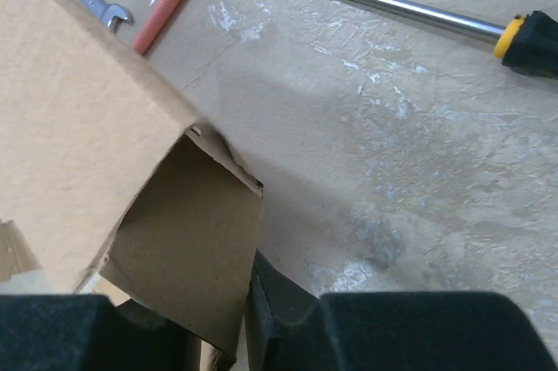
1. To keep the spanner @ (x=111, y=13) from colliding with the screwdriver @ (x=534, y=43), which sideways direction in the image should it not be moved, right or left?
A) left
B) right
B
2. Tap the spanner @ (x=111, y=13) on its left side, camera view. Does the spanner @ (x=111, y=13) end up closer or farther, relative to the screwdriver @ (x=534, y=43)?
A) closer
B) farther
A
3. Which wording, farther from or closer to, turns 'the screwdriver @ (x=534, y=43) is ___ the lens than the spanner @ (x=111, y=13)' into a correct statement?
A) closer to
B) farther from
A
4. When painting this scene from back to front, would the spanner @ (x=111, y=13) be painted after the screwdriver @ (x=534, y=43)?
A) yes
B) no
B
